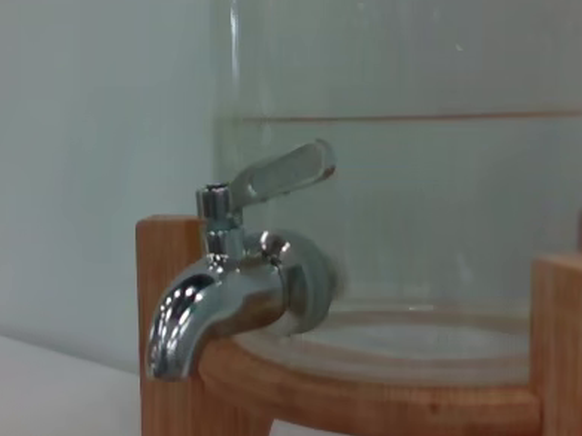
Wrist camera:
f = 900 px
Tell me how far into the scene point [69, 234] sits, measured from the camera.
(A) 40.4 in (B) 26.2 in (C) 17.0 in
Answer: B
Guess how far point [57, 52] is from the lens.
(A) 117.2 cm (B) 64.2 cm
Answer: B
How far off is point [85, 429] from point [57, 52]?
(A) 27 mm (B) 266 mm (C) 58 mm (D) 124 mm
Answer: B
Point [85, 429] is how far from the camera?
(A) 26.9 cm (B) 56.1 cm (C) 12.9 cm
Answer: B
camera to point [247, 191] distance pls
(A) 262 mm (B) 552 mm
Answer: A
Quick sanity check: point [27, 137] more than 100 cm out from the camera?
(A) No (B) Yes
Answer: A
